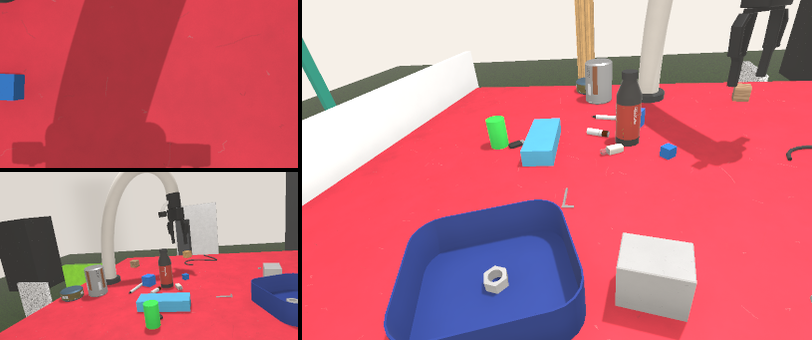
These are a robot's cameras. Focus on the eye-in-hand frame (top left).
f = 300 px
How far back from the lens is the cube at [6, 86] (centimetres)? 23.3 centimetres
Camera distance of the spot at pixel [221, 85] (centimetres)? 25.5 centimetres
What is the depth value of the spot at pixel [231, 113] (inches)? 10.1 inches
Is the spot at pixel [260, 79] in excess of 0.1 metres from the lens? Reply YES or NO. YES
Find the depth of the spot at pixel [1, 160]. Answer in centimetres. 25.4 centimetres
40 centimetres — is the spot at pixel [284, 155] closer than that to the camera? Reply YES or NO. YES
